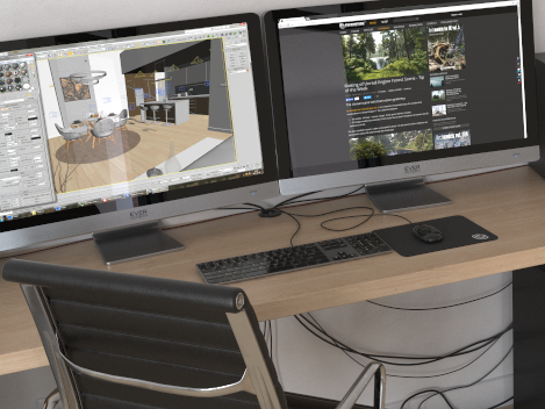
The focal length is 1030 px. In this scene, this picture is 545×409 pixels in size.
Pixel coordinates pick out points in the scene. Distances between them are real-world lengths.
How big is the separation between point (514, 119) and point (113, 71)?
1054 mm

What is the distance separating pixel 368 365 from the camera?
198cm

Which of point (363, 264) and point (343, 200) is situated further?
point (343, 200)

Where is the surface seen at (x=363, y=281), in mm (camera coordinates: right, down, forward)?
(195, 165, 2214)

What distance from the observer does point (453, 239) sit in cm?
241

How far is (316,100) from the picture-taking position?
256 cm

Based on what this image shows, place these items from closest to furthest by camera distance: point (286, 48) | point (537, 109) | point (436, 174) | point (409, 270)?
1. point (409, 270)
2. point (286, 48)
3. point (537, 109)
4. point (436, 174)

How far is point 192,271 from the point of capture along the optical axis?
2.35 metres

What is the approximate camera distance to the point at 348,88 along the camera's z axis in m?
2.58

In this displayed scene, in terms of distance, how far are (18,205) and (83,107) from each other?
264 millimetres

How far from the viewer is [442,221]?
2.54 meters

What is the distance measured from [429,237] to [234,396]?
79cm

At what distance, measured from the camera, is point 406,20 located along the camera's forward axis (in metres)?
2.58

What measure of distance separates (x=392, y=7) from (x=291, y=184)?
0.51 metres

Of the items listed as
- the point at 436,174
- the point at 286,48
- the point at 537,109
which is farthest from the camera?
the point at 436,174

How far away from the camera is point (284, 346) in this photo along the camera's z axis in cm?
287

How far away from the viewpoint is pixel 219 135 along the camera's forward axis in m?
2.50

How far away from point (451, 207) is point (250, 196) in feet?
1.72

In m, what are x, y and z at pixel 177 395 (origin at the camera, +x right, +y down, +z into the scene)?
(-0.17, 0.34, 1.85)

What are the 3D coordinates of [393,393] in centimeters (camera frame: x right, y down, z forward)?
(35, 55, 303)

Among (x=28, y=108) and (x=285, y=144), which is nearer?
(x=28, y=108)

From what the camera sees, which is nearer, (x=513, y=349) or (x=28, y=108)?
(x=28, y=108)

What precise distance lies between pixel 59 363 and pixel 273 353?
40.7 inches
